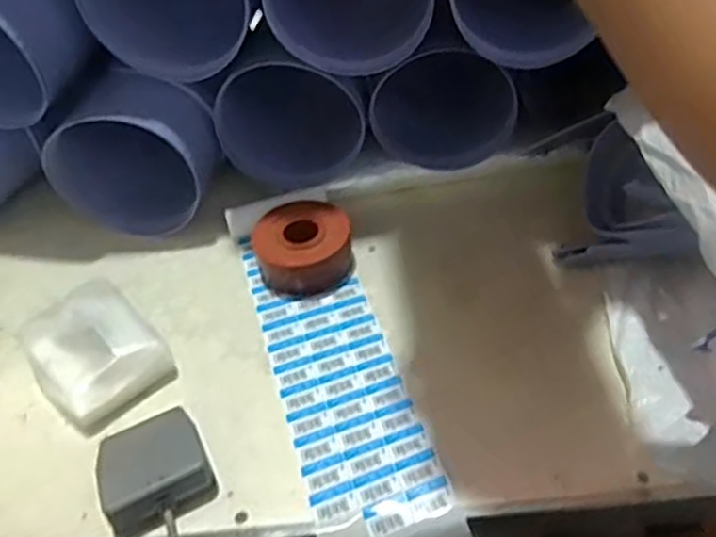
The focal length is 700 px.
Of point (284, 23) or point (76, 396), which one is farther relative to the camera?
point (284, 23)

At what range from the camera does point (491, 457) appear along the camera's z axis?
0.607 meters

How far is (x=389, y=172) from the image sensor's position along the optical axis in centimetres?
83.8

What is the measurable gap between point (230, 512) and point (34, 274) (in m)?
0.375

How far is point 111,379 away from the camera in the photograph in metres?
0.647

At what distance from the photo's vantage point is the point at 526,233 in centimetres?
76.6

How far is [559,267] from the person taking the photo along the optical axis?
0.723 m

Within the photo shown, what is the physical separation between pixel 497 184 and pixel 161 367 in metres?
0.410

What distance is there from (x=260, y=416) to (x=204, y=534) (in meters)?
0.105

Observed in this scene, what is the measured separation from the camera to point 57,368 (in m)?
0.681

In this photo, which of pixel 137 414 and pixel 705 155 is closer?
pixel 705 155

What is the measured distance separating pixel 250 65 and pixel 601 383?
47.7 centimetres

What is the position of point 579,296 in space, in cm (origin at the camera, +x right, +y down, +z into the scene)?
(22.7, 2.8, 69.3)

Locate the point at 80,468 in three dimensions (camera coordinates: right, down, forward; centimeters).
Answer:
(-22.8, 16.5, 64.0)

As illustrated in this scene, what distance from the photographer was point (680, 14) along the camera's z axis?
0.287 metres

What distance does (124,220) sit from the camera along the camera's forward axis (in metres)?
0.828

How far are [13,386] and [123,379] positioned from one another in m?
0.122

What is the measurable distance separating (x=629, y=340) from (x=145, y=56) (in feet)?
1.886

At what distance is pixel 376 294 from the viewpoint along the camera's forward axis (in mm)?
729

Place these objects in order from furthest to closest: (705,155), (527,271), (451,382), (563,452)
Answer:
(527,271) > (451,382) > (563,452) > (705,155)

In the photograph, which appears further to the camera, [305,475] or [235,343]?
[235,343]

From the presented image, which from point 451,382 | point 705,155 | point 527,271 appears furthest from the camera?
point 527,271

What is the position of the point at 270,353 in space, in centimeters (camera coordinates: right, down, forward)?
(-7.9, 7.9, 69.2)
